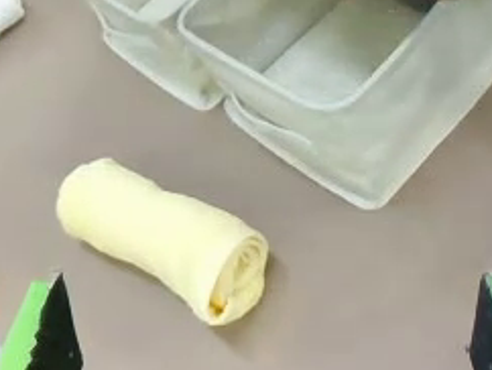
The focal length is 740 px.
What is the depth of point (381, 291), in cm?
60.4
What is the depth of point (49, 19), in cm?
98.0
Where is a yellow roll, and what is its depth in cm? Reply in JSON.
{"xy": [206, 255], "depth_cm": 57.8}
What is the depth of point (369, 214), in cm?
65.2
